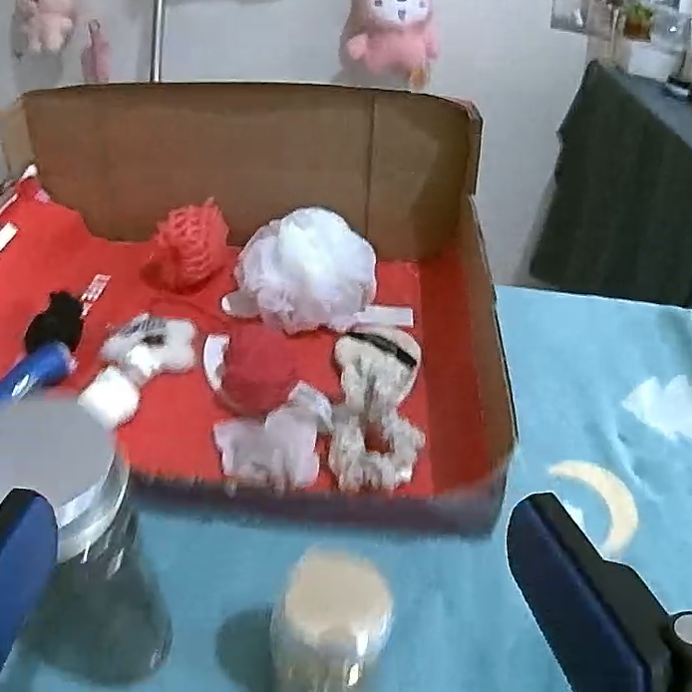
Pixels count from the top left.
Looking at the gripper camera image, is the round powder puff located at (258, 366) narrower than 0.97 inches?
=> No
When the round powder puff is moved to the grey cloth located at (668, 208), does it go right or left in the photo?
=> Right
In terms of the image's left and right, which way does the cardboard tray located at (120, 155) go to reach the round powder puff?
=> Right
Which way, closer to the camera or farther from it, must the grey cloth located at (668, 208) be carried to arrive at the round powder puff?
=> Closer
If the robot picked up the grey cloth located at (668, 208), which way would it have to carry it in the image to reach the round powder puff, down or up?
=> Down
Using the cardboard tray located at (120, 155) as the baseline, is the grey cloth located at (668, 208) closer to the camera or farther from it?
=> Farther
